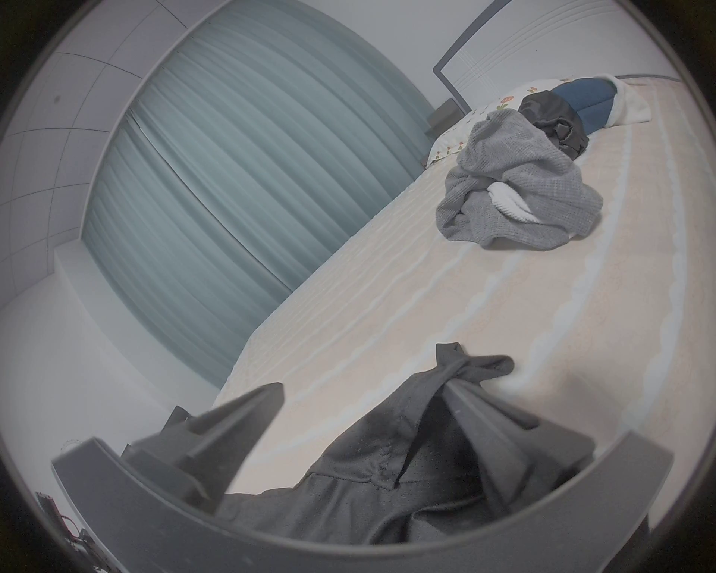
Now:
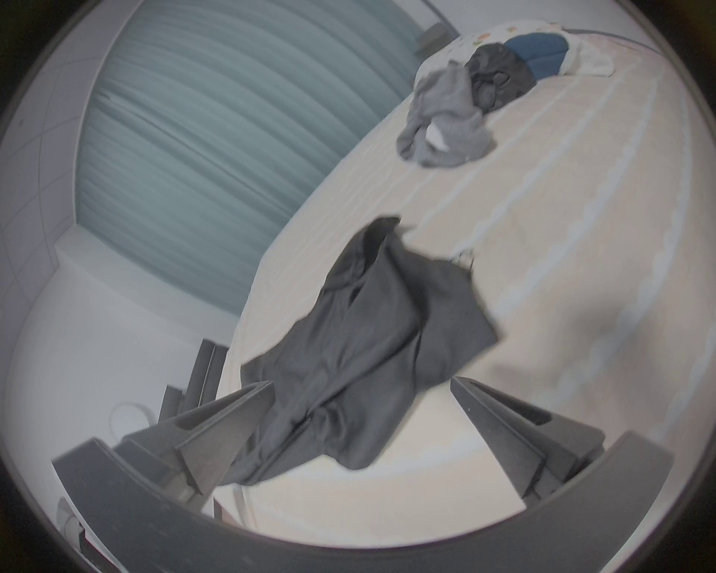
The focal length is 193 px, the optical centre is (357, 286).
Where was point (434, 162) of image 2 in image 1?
[513, 240]
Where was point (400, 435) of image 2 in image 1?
out of view
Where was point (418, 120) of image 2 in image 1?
[472, 180]
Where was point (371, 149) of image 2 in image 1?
[387, 226]
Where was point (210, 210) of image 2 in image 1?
[208, 271]
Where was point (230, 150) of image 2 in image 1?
[237, 214]
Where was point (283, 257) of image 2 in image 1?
[271, 346]
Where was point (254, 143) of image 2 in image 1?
[263, 210]
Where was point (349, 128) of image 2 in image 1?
[359, 206]
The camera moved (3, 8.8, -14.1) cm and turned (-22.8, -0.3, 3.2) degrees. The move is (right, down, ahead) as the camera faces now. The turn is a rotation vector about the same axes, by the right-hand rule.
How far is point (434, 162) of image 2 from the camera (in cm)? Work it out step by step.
In image 1: (513, 240)
Lens distortion: too large to triangulate
Depth ≈ 25.9 cm
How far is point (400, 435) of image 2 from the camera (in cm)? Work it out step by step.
In image 1: out of view, so can't triangulate
Depth ≈ 13.8 cm
